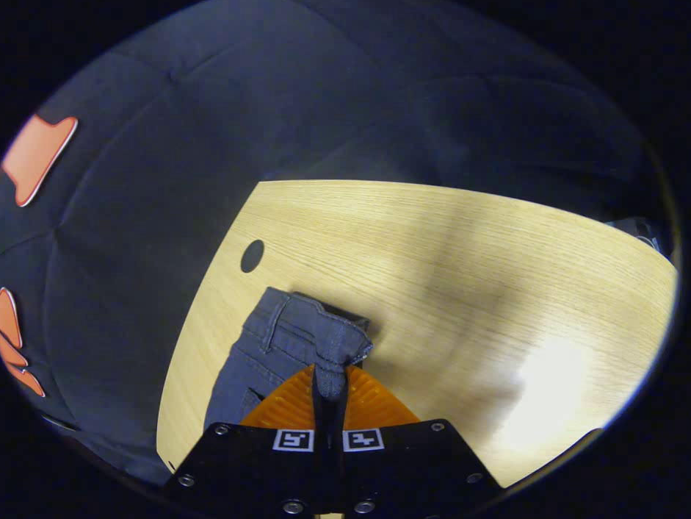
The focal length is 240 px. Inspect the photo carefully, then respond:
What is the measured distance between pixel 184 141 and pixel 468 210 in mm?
406

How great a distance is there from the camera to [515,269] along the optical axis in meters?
0.13

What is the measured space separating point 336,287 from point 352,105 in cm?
40.7

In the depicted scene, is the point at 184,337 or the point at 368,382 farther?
the point at 184,337

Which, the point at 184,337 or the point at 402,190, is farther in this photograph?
the point at 184,337

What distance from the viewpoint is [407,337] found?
155 millimetres

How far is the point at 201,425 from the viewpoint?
22.6 centimetres

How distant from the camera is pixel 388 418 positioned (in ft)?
0.25

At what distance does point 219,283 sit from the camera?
350mm

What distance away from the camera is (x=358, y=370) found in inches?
4.83

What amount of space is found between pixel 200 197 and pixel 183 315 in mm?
268

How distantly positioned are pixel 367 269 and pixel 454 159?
48.3 centimetres

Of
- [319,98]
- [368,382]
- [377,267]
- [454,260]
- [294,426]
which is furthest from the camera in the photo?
[319,98]

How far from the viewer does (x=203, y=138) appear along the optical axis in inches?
11.44

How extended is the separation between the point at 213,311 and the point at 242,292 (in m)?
0.09

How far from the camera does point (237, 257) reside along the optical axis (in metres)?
0.35

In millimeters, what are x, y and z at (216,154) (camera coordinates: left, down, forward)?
(219, -213, 326)

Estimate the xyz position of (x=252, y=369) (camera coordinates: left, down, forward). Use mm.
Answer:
(75, 103, 163)

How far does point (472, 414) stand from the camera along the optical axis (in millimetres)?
102

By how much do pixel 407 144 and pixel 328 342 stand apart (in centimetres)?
49.7

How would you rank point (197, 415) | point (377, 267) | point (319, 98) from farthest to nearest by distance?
point (319, 98)
point (197, 415)
point (377, 267)

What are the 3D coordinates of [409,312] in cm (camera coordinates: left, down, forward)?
(-4.8, 4.3, 16.5)
